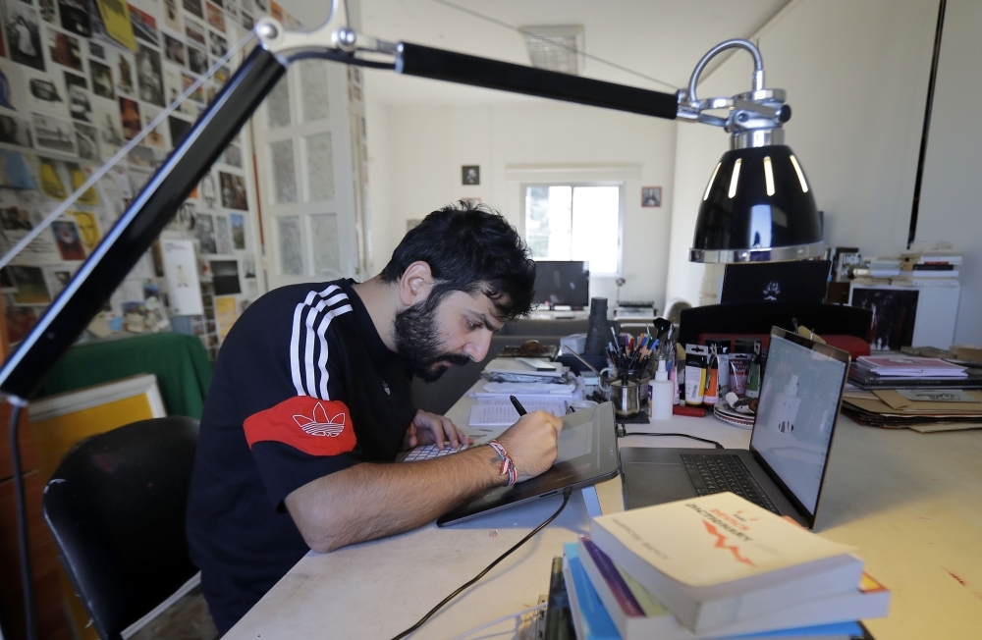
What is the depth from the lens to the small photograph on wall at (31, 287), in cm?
132.0
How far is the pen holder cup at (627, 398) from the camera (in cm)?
123.6
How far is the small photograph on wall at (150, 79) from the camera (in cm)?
170.9
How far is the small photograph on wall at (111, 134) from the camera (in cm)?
155.3
